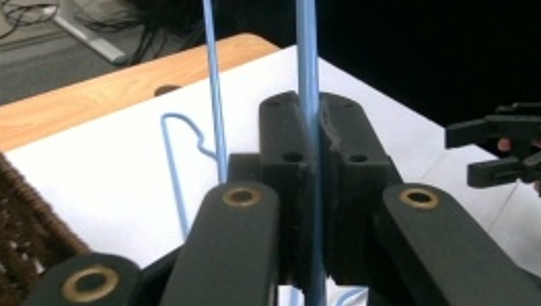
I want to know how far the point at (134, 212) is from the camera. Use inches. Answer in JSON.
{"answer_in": 15.8}
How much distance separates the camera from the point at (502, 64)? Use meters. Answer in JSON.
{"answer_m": 1.077}
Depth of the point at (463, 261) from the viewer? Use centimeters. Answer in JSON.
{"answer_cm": 6.3}
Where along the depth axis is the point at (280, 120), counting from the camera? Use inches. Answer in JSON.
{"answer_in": 4.2}
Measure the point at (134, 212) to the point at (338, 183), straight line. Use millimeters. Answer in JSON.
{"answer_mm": 345}
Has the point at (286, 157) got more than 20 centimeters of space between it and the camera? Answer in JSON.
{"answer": false}
